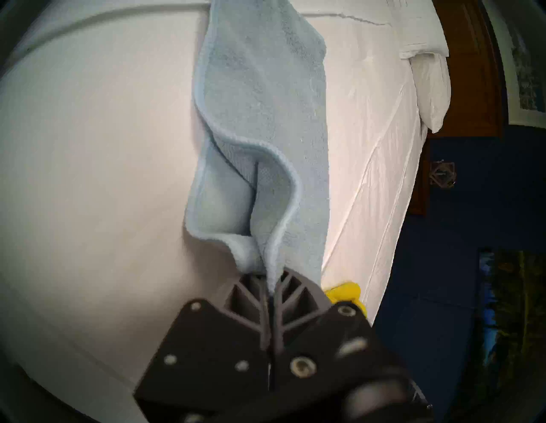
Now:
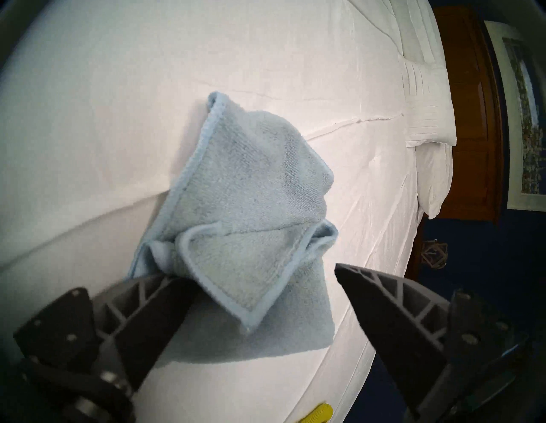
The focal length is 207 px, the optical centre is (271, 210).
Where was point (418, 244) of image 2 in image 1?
[426, 164]
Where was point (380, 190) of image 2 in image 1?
[377, 89]
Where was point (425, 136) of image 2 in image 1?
[417, 47]
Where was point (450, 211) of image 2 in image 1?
[455, 129]
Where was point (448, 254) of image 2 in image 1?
[456, 173]
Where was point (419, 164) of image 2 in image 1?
[417, 78]
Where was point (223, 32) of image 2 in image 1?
out of view
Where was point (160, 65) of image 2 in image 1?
out of view
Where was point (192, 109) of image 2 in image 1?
out of view
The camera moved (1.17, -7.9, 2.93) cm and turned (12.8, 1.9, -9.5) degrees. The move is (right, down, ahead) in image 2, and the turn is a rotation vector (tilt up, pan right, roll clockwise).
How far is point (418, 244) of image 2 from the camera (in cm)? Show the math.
Same point in image 1: (426, 164)
Lens distortion: too large to triangulate
Depth: about 146.9 cm
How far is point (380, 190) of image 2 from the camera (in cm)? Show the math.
Same point in image 1: (377, 89)
Lens distortion: too large to triangulate
Depth: about 42.3 cm
